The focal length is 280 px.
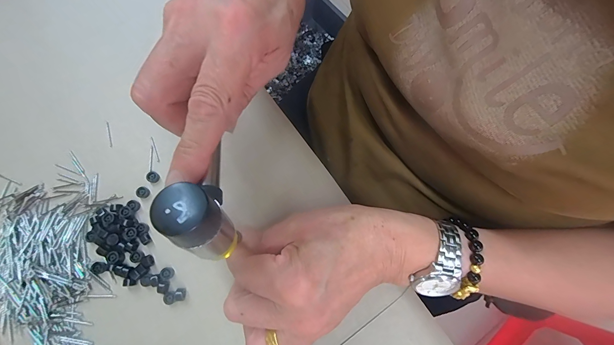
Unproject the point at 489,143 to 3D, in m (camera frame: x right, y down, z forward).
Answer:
(0.098, -0.016, 0.152)

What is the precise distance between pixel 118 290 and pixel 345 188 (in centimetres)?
20.9

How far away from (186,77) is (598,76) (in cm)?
19.5

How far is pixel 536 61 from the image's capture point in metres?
0.147

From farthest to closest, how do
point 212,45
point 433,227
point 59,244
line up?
1. point 59,244
2. point 433,227
3. point 212,45

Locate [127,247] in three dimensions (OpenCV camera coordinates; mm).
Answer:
(-138, 57, 217)

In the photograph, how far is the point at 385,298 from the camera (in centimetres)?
22.6

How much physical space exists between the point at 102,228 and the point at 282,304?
0.159 m

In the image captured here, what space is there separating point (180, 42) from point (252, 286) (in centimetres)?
14.1

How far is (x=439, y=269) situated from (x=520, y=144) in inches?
3.58

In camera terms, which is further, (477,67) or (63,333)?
(63,333)

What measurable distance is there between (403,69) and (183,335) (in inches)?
9.53

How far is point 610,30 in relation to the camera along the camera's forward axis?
0.426 ft

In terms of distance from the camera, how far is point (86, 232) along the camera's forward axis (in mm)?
222

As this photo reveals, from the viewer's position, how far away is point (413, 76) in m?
0.180

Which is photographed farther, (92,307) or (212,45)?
(92,307)

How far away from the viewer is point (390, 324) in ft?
0.704

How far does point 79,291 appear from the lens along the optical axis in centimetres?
21.1

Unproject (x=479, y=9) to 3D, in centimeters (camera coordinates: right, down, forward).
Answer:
(8.8, -8.4, 14.6)

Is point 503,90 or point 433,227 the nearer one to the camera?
point 503,90

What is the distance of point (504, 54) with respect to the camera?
150 mm

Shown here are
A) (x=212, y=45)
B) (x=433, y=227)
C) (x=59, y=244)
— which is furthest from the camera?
(x=59, y=244)

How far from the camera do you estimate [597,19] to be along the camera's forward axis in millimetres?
132
